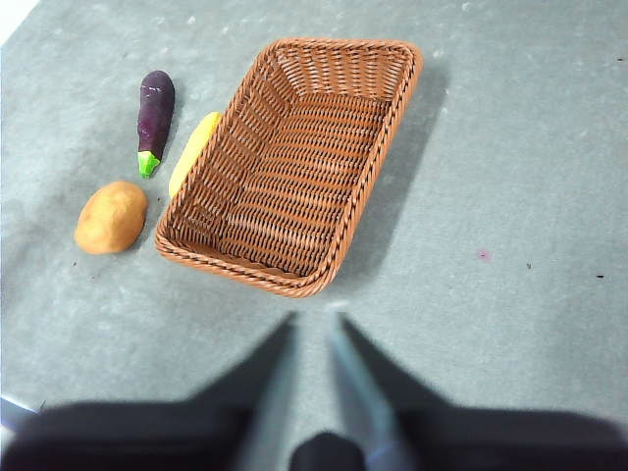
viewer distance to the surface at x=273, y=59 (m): 0.506
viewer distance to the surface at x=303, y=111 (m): 0.526
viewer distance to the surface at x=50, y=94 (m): 0.710
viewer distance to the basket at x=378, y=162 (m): 0.395
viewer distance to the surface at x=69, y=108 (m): 0.677
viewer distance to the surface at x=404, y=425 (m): 0.066
